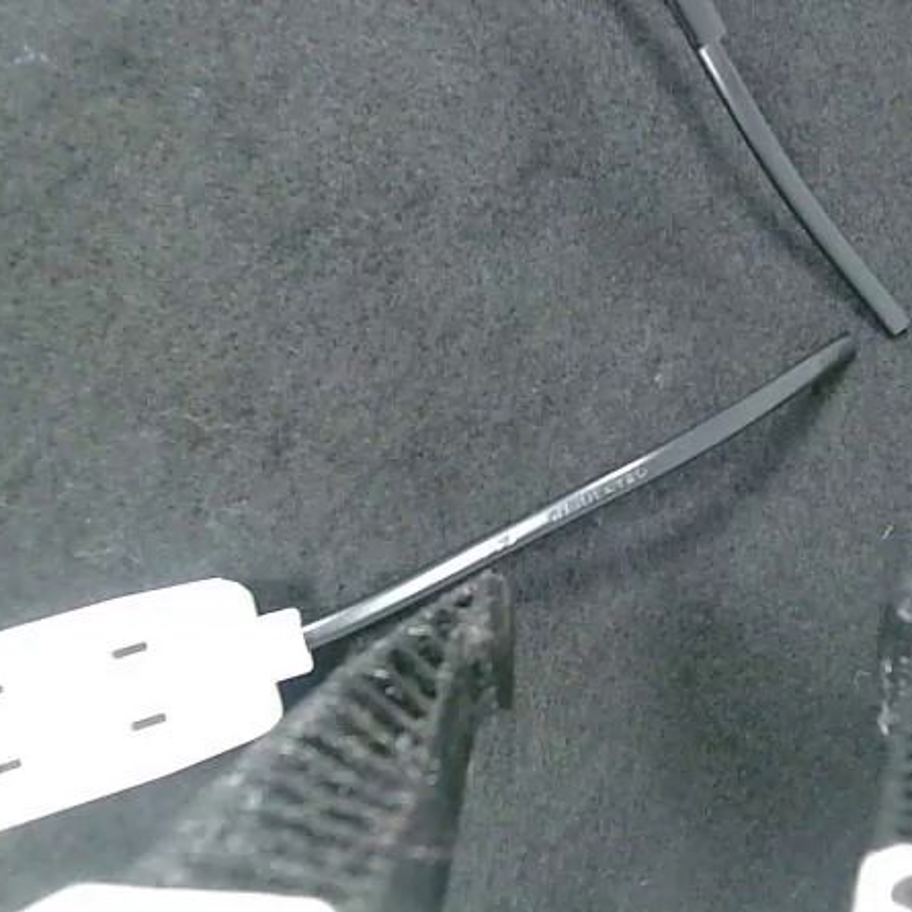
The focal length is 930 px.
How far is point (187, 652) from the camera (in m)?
0.153
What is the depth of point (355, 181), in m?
0.189
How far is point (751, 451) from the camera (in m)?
0.188
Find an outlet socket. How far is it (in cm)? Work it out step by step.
Pixel: (107, 706)
Edges: (91, 608), (140, 783)
Size in pixels = √((140 − 91)² + (783 − 608)²) = 182 px
Actual size ≈ 2.9 cm
Depth = focal length × actual size / size in pixels = 930 × 2.9 / 182 = 14.8 cm
